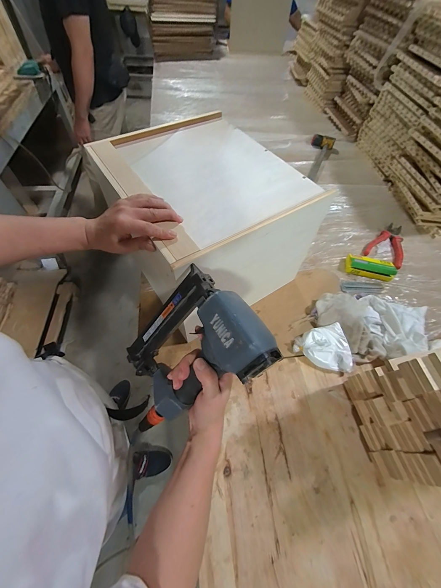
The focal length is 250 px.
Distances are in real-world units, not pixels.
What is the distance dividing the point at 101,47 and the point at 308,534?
1840 mm

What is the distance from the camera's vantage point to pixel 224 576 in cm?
37.3

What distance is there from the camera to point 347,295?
23.19 inches

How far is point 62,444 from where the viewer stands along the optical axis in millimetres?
230

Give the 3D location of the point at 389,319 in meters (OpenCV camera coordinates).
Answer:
(0.410, 0.063, 0.596)

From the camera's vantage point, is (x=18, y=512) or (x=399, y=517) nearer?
(x=18, y=512)

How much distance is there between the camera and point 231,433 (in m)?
0.476

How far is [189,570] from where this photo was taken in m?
0.279

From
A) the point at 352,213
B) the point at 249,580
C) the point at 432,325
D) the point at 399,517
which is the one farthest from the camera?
the point at 352,213

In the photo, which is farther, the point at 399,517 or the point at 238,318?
the point at 399,517

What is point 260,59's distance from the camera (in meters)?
1.648

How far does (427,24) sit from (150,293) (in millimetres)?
1174

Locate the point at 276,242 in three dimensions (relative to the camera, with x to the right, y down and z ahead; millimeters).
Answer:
(106, -97, 469)

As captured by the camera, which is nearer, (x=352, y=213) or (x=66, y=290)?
(x=352, y=213)

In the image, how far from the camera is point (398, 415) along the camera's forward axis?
1.244 ft

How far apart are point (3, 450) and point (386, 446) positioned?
0.521 m

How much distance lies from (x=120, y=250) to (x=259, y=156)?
36.6 centimetres

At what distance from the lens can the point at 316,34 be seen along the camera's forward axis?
4.023 ft

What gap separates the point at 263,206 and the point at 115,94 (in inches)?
54.25

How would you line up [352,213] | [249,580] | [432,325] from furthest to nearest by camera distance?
[352,213] → [432,325] → [249,580]

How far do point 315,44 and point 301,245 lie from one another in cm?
138.2

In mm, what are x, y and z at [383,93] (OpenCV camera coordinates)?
(613, -754, 927)

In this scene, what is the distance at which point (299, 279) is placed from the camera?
0.685 meters
